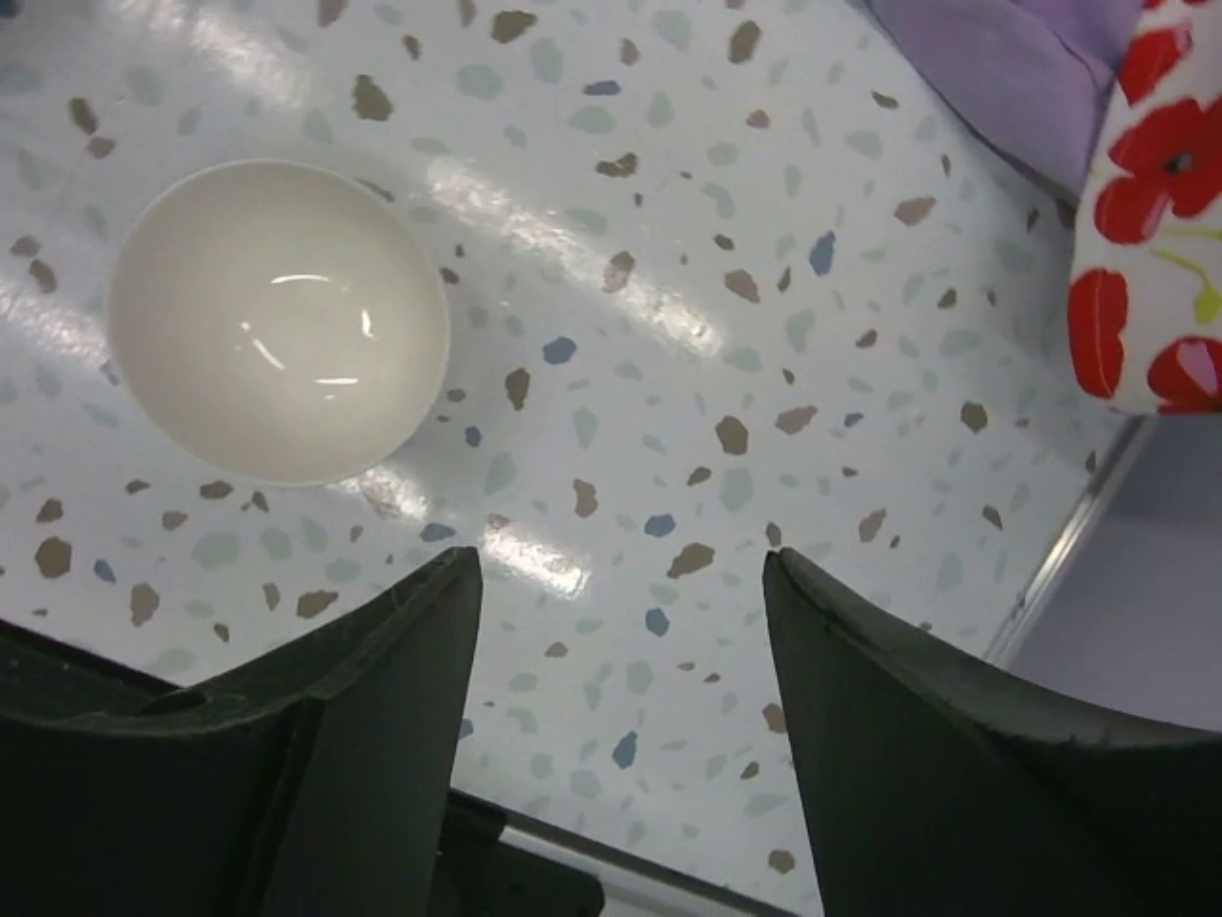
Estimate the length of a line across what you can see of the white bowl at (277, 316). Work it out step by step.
Real size: about 11.5 cm
Edges: (168, 433), (388, 213)
Apparent size = sqrt((388 - 168)^2 + (433 - 213)^2) = 311 px
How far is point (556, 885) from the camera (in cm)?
39.6
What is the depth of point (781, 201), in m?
0.360
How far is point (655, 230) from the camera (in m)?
0.352
